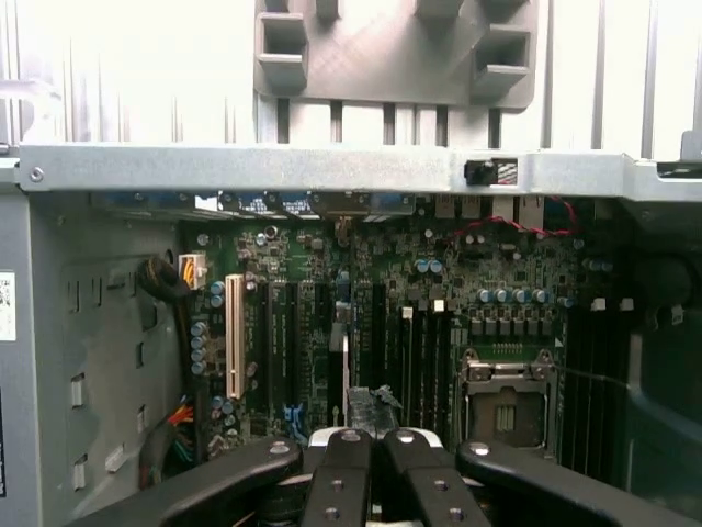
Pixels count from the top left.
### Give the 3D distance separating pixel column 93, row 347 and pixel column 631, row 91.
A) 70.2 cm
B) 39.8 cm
B

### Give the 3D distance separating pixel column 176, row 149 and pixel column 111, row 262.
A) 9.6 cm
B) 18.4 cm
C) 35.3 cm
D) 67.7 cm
A

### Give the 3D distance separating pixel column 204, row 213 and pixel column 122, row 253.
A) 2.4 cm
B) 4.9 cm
B

